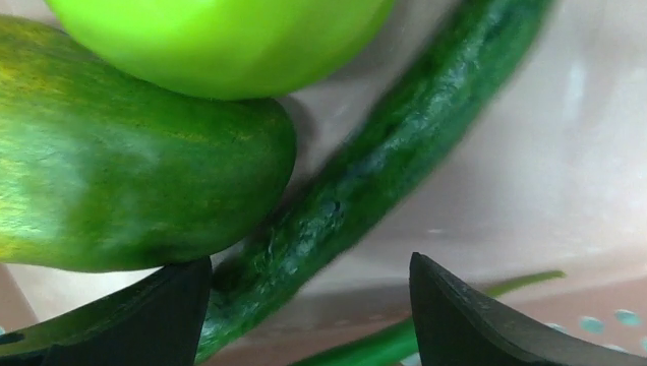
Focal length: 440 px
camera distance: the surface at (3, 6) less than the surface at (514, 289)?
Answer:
Yes.
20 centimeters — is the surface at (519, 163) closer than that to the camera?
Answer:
Yes.
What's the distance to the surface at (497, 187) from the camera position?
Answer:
17.0 centimeters.
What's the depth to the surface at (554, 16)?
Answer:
14.7 centimeters.
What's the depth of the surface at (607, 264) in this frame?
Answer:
18.7 centimeters.
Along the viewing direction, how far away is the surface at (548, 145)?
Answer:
16.4 centimeters.
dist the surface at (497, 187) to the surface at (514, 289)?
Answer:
5.0 centimeters.
